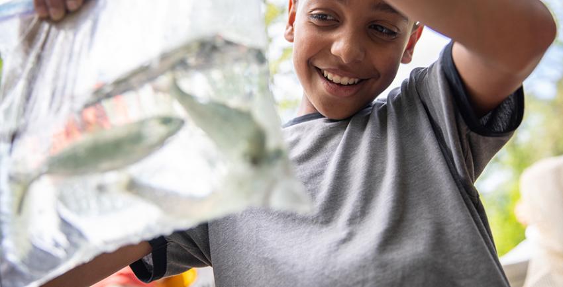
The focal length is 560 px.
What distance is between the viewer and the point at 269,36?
248 centimetres

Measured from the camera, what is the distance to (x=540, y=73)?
3.23 metres

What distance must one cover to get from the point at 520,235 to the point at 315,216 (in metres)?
3.03

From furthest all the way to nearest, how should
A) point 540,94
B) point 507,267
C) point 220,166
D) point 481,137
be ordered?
1. point 540,94
2. point 507,267
3. point 481,137
4. point 220,166

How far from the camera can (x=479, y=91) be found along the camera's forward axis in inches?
23.5

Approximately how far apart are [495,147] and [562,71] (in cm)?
298

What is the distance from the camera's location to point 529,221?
2064mm

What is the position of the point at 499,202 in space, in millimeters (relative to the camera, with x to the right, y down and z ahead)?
(1292, 351, 3312)

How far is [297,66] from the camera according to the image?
80 cm

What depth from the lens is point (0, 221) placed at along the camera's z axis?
0.41 meters

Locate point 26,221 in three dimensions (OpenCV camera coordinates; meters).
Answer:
(-0.18, 0.06, 0.40)

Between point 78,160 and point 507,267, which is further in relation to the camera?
point 507,267

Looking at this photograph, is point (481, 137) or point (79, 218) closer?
point (79, 218)

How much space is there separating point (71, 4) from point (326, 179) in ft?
1.21

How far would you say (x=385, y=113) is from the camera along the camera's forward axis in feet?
2.52

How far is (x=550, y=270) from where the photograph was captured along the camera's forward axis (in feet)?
6.21

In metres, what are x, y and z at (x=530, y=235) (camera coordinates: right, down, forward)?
(0.92, 0.34, 2.05)

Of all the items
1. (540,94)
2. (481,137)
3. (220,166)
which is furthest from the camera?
(540,94)

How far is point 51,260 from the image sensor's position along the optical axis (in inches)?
16.5

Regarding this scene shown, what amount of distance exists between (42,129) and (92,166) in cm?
7

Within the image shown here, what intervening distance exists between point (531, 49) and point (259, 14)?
28cm

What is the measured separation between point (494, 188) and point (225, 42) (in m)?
3.23

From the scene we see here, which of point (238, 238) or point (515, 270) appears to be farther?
point (515, 270)
